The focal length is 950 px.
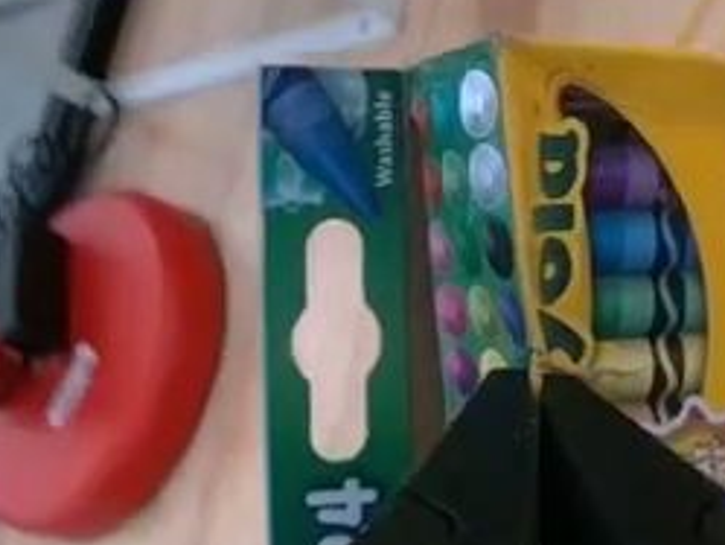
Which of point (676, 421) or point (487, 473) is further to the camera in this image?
point (676, 421)

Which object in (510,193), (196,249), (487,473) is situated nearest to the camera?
(487,473)

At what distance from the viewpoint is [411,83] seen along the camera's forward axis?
118 millimetres

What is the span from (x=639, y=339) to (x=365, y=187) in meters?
0.038

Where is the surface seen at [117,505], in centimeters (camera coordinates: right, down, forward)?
(-9.1, 8.7, 36.5)

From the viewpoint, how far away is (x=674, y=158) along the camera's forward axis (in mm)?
110

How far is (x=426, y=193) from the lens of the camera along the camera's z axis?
0.386 ft

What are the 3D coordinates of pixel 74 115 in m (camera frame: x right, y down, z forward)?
(-0.145, -0.080, 0.494)

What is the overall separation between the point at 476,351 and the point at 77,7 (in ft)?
1.541

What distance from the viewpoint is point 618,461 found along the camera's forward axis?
0.261 feet

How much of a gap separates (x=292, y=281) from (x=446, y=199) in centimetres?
2.2

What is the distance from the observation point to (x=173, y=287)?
36.9cm

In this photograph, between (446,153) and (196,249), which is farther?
(196,249)

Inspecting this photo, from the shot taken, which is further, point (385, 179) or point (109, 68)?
point (109, 68)

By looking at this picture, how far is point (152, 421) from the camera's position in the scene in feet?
1.172

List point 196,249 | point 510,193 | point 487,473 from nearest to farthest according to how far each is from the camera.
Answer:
point 487,473 → point 510,193 → point 196,249

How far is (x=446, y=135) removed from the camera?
0.112 metres

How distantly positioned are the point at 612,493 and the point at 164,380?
300mm

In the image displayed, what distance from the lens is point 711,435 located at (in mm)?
111

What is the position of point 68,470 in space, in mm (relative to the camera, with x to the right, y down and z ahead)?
(-110, 75, 370)

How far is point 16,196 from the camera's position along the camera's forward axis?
456 mm

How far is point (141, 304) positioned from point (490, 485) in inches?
12.29
